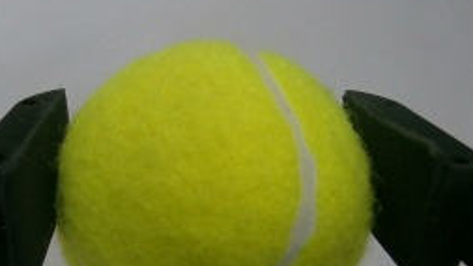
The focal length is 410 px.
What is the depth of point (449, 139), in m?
0.083
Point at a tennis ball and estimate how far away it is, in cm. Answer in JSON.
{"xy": [217, 195], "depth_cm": 7.3}
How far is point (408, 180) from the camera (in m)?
0.085
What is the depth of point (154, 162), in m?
0.076
